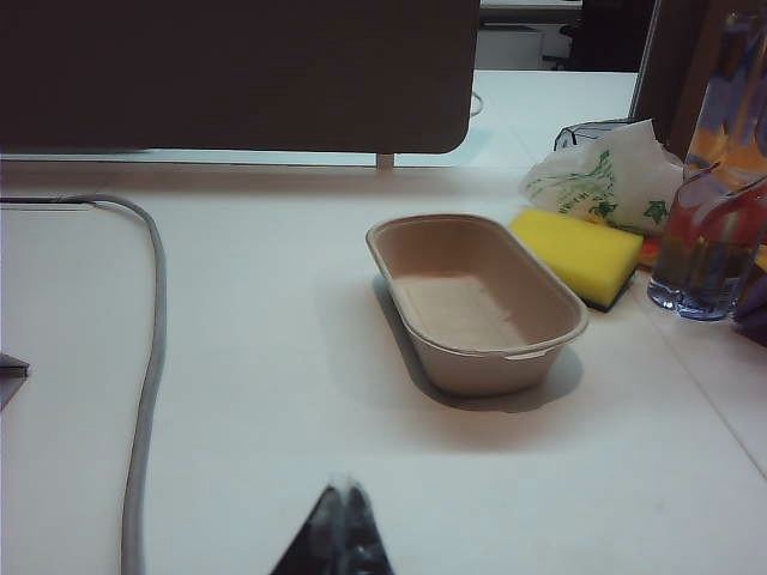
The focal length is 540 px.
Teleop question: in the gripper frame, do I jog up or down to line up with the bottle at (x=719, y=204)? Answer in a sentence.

To aim directly at the bottle at (x=719, y=204), the end effector must shift, in its own frame, down.

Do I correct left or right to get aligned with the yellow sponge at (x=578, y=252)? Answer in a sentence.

The yellow sponge at (x=578, y=252) lies to the gripper's right.

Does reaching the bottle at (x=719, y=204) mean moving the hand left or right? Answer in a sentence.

Relative to my fingers, the bottle at (x=719, y=204) is on my right.

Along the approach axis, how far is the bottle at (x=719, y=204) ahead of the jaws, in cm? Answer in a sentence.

Depth-wise, along the approach, the bottle at (x=719, y=204) lies in front of the fingers by 29.7cm.

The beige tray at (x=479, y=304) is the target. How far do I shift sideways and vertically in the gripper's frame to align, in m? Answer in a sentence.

To line the gripper up with the beige tray at (x=479, y=304) in its own frame, it should move 0.072m to the right and 0.150m down.

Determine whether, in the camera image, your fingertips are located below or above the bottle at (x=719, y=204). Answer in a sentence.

The fingertips appear below the bottle at (x=719, y=204) in the camera image.

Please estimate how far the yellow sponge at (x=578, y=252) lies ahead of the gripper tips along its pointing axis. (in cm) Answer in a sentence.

To be level with the yellow sponge at (x=578, y=252), the gripper must still advance 31.7cm.

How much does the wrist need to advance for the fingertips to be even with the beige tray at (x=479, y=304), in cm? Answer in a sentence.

Projected onto the approach axis, the distance from the fingertips to the beige tray at (x=479, y=304) comes to 28.9cm.

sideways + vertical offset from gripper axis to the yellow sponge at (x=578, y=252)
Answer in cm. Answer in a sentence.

The alignment correction needed for the yellow sponge at (x=578, y=252) in the gripper's frame is 14.9cm to the right and 11.8cm down.

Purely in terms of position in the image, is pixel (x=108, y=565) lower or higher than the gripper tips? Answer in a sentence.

In the image, pixel (x=108, y=565) appears lower than the gripper tips.

